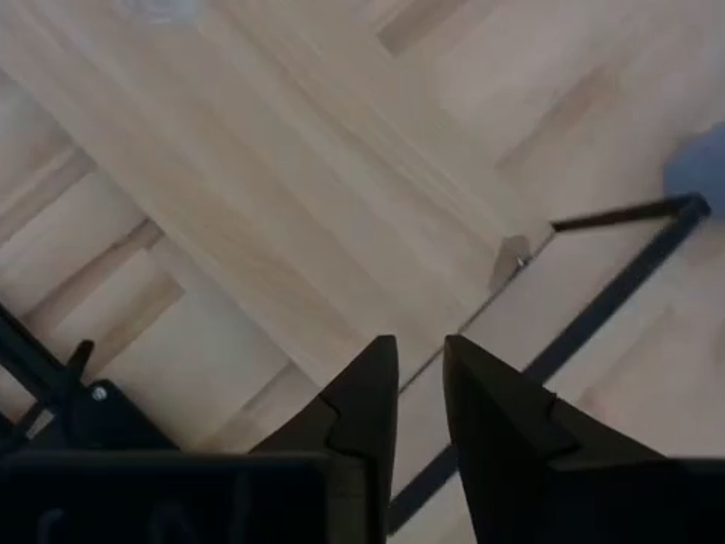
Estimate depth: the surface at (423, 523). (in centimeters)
39.3
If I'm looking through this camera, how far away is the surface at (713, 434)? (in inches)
16.2
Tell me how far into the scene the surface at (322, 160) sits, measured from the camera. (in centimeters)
33.9
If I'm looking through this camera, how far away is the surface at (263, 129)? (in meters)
0.336
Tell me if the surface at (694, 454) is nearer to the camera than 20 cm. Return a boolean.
False
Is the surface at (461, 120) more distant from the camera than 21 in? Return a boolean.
False
